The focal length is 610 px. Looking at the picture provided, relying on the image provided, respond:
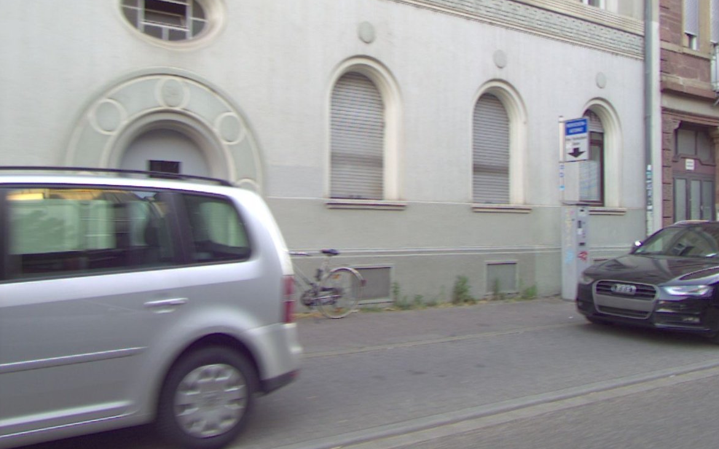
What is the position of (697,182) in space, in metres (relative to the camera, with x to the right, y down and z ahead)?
(7.92, -0.98, 15.26)

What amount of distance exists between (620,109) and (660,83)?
128 cm

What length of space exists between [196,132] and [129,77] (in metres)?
1.10

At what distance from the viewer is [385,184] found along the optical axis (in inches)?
383

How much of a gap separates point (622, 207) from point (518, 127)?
11.2 ft

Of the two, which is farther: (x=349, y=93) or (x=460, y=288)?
(x=460, y=288)

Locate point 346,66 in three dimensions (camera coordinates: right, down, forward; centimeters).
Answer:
(-22, -238, 944)

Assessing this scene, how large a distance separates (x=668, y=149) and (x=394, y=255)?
27.9ft

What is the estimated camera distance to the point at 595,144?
43.8 feet

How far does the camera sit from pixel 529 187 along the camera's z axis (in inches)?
454

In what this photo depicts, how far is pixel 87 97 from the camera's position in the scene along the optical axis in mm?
6790

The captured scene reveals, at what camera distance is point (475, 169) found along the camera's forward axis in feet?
36.4

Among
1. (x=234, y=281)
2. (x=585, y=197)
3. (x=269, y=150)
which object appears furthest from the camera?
(x=585, y=197)

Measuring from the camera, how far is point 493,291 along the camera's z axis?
1077cm

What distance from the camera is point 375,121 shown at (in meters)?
9.75

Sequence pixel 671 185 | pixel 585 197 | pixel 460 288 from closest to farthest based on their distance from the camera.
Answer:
pixel 460 288, pixel 585 197, pixel 671 185

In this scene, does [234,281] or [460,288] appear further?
[460,288]

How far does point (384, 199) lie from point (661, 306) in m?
3.89

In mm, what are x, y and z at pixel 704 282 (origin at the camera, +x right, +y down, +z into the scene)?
(3867, 627, 7333)

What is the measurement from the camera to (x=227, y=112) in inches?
311

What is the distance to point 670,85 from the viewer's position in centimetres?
1389

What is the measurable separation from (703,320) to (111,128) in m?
7.19

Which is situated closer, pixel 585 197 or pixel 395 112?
pixel 395 112
